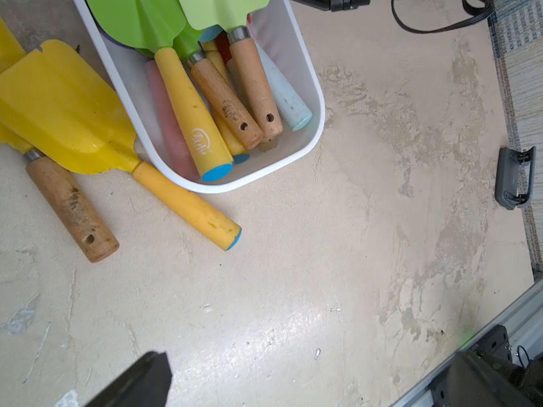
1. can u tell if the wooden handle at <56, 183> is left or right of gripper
left
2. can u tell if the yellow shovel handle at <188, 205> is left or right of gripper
left
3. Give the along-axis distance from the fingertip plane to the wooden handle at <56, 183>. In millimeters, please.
131
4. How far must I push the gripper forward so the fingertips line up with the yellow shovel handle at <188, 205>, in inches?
6.4
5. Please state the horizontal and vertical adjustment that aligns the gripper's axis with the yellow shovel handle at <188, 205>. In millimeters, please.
105 to the left, 32 down
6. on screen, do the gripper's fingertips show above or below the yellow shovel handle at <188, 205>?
below
